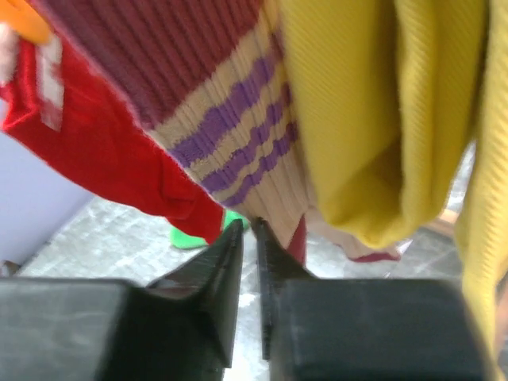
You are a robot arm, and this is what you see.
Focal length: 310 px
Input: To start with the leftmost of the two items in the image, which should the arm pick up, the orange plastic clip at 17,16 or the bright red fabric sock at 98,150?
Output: the orange plastic clip
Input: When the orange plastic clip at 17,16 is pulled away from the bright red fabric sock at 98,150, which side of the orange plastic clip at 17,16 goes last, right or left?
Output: right
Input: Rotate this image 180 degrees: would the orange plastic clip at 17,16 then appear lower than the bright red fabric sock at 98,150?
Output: yes
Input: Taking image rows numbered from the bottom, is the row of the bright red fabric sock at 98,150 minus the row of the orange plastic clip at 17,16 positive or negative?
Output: negative
